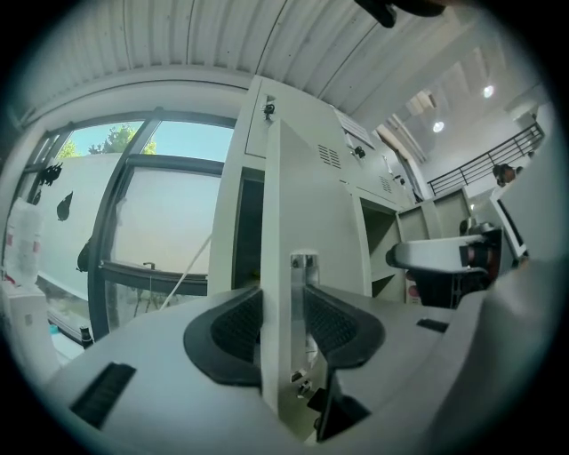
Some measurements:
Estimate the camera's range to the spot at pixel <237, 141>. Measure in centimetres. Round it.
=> 23cm
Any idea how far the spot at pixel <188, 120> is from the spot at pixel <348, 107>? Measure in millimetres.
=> 1841mm
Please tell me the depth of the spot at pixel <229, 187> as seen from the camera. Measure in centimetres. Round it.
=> 20cm
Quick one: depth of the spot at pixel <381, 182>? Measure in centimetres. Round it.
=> 42cm
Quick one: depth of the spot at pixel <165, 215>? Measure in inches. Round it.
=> 29in
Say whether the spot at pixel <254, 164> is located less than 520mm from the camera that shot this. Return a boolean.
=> true
